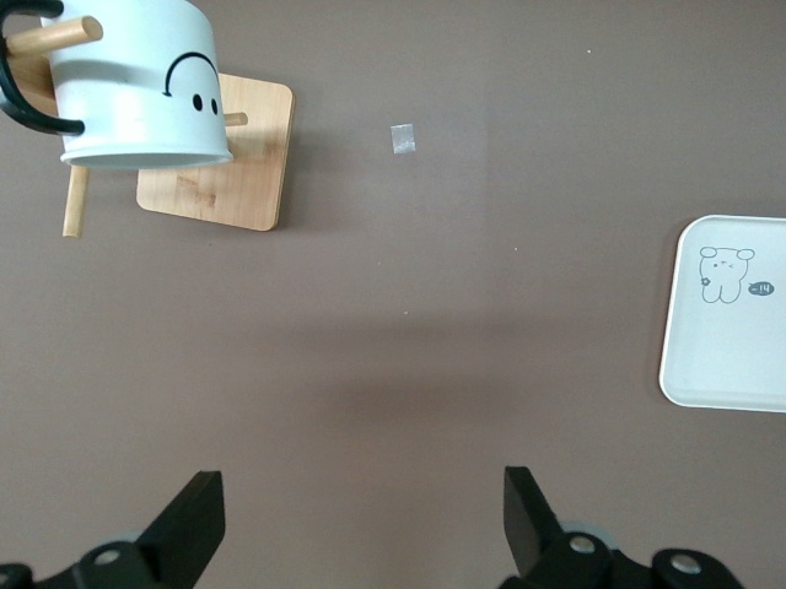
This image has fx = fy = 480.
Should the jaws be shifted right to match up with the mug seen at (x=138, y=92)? No
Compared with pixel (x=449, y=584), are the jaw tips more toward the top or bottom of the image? Top
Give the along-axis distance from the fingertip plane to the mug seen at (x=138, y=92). Approximately 0.099 m
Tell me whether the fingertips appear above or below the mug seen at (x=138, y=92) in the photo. Below
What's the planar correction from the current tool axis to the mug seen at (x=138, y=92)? 0.127 m to the left; 0.164 m up
